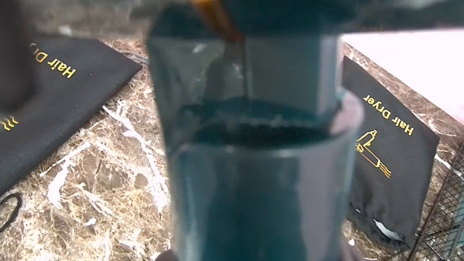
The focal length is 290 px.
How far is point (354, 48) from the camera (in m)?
0.599
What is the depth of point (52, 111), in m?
0.339
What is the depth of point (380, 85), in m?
0.509
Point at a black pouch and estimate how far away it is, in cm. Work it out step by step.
Pixel: (395, 143)
Endpoints: (389, 92), (395, 249)
Apparent span = sqrt((395 - 389)**2 + (249 - 92)**2) = 157 px
Actual span ~ 24.1 cm
Distance = focal length * actual span / apparent span = 290 * 24.1 / 157 = 44.5 cm
